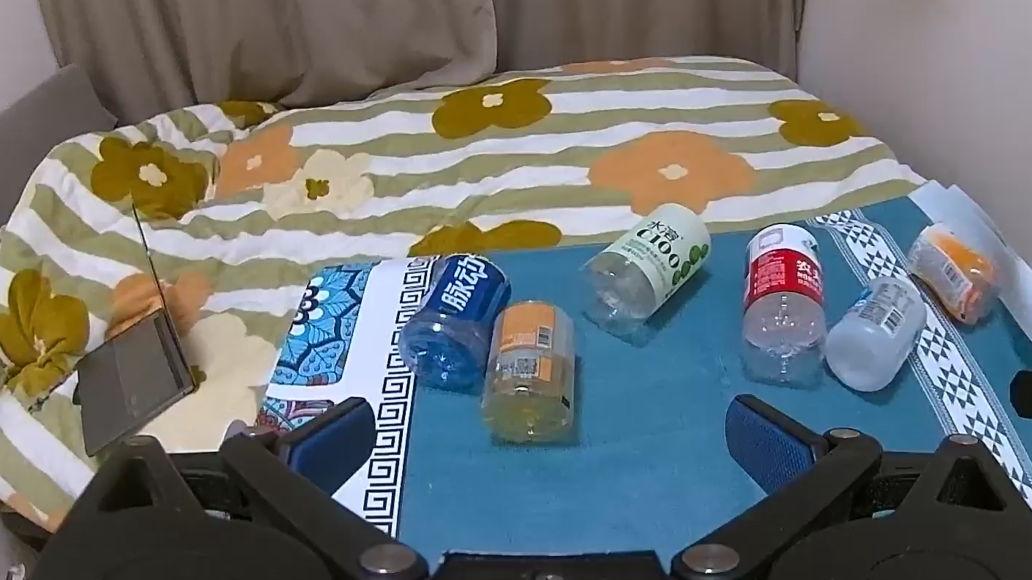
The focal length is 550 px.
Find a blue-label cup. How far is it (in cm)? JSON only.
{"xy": [455, 319], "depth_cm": 36.9}
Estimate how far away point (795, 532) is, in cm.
6.4
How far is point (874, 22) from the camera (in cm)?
102.1
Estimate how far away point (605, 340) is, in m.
0.421
